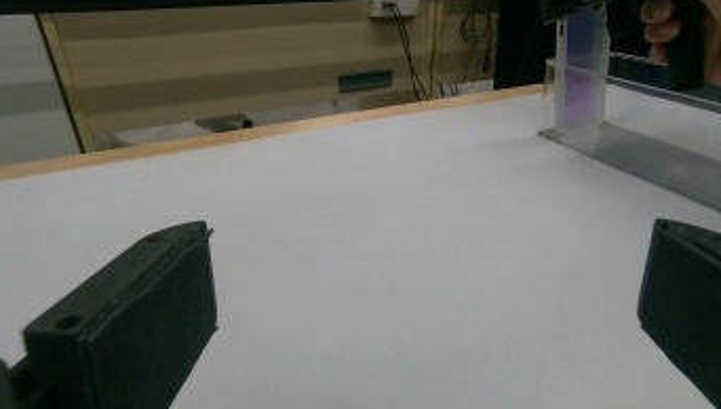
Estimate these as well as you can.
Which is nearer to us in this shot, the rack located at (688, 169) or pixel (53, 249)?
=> Pixel (53, 249)
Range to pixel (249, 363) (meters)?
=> 0.206m
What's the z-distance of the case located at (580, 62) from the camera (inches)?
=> 17.3in
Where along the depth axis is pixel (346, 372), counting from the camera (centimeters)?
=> 20.1cm
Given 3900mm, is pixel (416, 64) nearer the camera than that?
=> Yes
